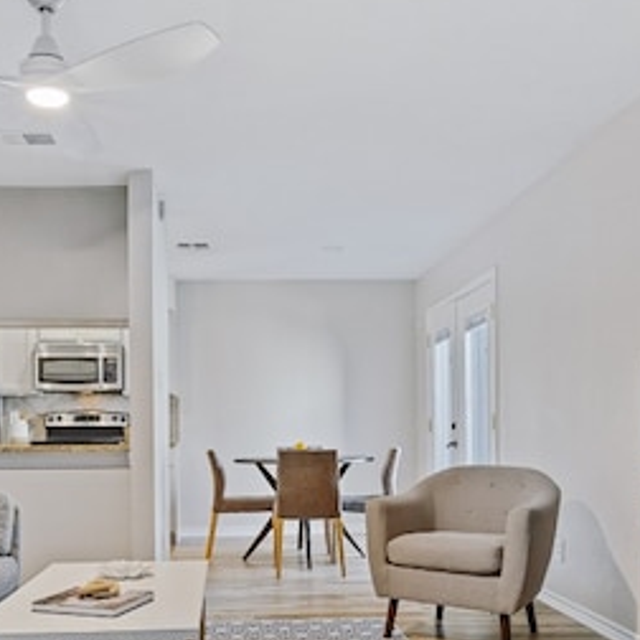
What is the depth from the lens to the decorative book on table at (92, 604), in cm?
229.9
